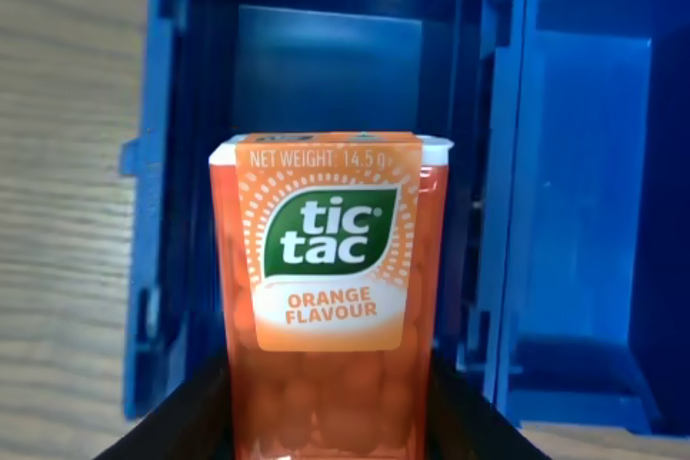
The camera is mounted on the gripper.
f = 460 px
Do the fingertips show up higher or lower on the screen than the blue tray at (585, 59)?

lower

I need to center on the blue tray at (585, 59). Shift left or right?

right

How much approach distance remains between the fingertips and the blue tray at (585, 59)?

~0.157 m

